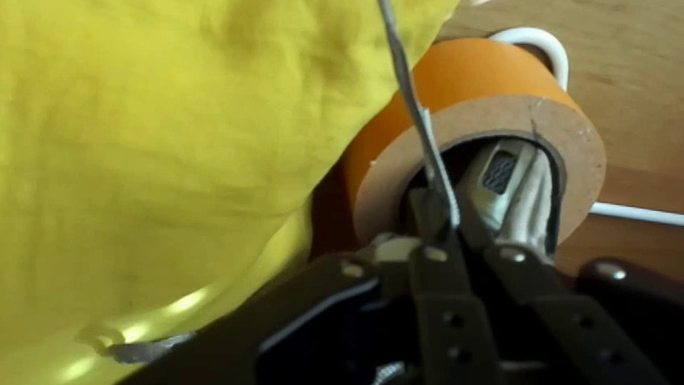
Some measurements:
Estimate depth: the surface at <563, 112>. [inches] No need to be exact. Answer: 10
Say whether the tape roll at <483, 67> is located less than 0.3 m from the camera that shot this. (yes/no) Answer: Yes
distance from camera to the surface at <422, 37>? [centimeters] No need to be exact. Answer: 22
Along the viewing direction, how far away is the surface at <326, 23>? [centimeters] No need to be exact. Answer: 20
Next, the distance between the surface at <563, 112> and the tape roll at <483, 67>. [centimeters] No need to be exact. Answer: 4
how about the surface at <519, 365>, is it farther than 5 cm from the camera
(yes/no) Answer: Yes
